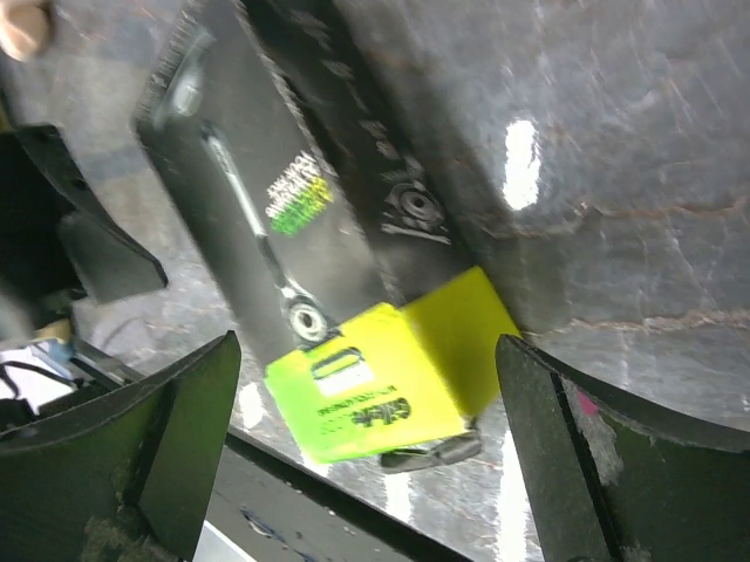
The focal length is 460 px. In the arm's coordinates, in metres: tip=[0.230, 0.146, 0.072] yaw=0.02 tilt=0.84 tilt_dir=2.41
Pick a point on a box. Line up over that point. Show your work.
Box: pixel (368, 310)
Spot straight below the gripper: (382, 337)
Offset right in the picture: about -0.006 m
Offset up in the picture: about 0.008 m
Picture right, in the arm's axes = (cos(yaw), sin(yaw)) = (cos(0.02), sin(0.02)) = (1.000, 0.020)
Picture up, in the arm's axes = (-sin(yaw), cos(yaw)) = (-0.020, 1.000)
Move = offset right * picture right + offset up * picture up = -0.006 * (1.000, 0.020) + 0.008 * (-0.020, 1.000) = (-0.006, 0.008) m
New position = tip + move = (0.230, 0.146) + (-0.006, 0.008) = (0.224, 0.154) m
Length of the move = sqrt((-0.006)^2 + 0.008^2) = 0.010 m
Already lined up (within 0.02 m)? 0.010 < 0.02, so yes
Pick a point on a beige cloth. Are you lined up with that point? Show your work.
Beige cloth: pixel (25, 22)
Spot straight below the gripper: (382, 337)
Offset right in the picture: about -0.361 m
Offset up in the picture: about 0.143 m
Picture right, in the arm's axes = (cos(yaw), sin(yaw)) = (cos(0.02), sin(0.02)) = (1.000, 0.020)
Picture up, in the arm's axes = (-sin(yaw), cos(yaw)) = (-0.020, 1.000)
Move = offset right * picture right + offset up * picture up = -0.361 * (1.000, 0.020) + 0.143 * (-0.020, 1.000) = (-0.364, 0.136) m
New position = tip + move = (0.230, 0.146) + (-0.364, 0.136) = (-0.134, 0.282) m
Length of the move = sqrt((-0.364)^2 + 0.136^2) = 0.389 m
Lined up (within 0.02 m)? 0.389 >= 0.02, so no
